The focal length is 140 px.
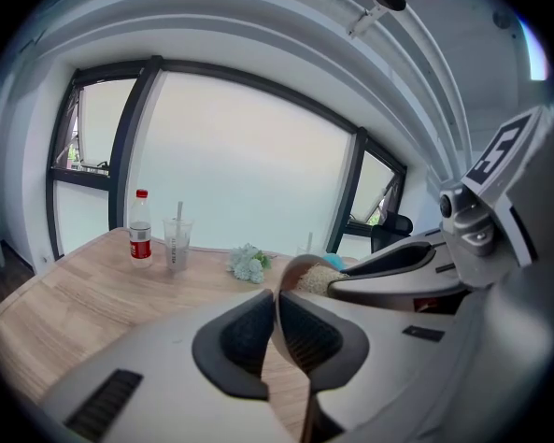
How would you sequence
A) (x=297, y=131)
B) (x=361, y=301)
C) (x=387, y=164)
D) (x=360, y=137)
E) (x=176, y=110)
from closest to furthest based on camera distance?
(x=361, y=301)
(x=176, y=110)
(x=297, y=131)
(x=360, y=137)
(x=387, y=164)

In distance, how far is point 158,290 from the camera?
10.43 inches

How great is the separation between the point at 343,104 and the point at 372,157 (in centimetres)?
75.7

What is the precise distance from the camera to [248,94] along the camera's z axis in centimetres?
71.9

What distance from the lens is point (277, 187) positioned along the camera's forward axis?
953mm

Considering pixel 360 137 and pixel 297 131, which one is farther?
pixel 360 137

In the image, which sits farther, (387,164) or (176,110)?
(387,164)

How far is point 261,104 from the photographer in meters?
0.763

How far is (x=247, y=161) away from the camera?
0.842 m

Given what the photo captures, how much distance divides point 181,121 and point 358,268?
3.494 feet

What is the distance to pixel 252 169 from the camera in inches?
34.22

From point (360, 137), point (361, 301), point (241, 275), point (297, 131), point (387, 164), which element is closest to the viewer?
point (361, 301)

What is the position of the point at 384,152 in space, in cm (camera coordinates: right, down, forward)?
(109.6, -68.7, 114.4)

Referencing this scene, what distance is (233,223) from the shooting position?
919 mm

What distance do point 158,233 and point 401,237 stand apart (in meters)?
1.928

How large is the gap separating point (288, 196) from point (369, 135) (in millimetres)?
966

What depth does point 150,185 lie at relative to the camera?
0.679 metres

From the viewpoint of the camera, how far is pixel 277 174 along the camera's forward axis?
0.929 metres

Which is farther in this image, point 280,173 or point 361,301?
point 280,173

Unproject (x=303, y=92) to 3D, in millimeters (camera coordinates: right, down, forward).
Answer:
(186, -882, 743)

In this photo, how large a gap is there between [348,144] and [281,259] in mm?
1116

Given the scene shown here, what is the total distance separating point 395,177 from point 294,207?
57.64 inches

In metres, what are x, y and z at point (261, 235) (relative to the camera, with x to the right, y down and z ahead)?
(-0.115, 0.105, 1.011)
